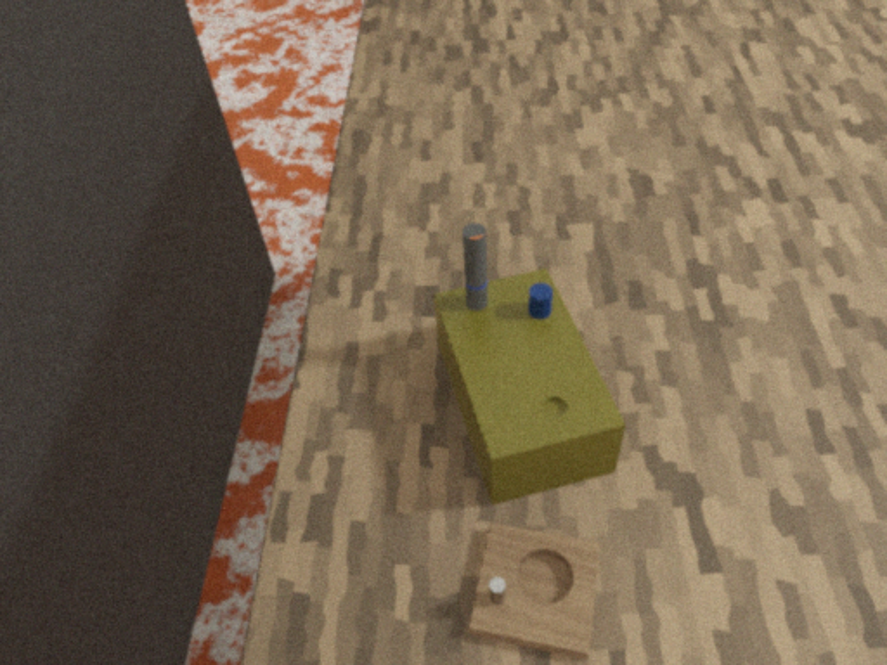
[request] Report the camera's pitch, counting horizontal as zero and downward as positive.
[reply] ~49 degrees.
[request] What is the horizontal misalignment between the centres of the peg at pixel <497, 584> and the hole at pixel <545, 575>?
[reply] ~1 inch.
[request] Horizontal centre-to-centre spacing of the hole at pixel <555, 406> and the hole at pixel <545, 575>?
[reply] ~3 inches.
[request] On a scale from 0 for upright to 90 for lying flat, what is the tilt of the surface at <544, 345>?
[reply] ~90 degrees.
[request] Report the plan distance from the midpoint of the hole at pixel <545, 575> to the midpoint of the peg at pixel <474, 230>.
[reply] ~7 inches.
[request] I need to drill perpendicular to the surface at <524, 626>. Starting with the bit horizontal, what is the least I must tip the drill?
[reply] ~90 degrees.
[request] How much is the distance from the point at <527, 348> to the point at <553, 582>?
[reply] ~5 inches.
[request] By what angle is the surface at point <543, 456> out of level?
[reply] ~90 degrees.
